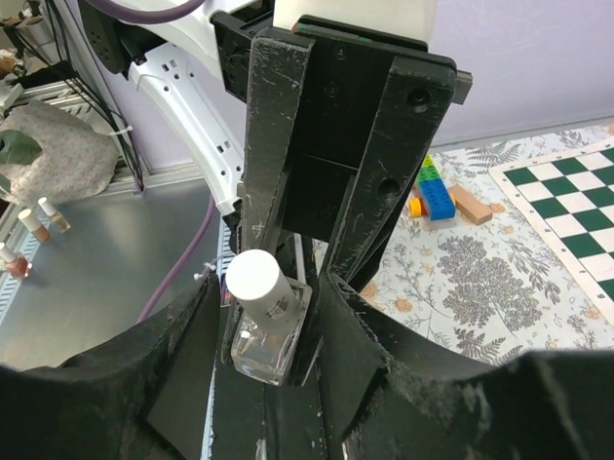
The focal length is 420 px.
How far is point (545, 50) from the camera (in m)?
0.691
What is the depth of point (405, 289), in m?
0.539
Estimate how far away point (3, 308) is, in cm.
65.2
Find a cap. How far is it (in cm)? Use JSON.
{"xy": [27, 216], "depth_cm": 70.1}
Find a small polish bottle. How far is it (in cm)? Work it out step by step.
Pixel: (58, 220)
Endpoints: (39, 199), (67, 230)
Size in the image = sqrt((67 - 39)**2 + (230 - 199)**2) = 42 px
Actual size ~ 7.2 cm
Distance = focal length * actual size / size in the image = 420 * 7.2 / 42 = 72.0 cm
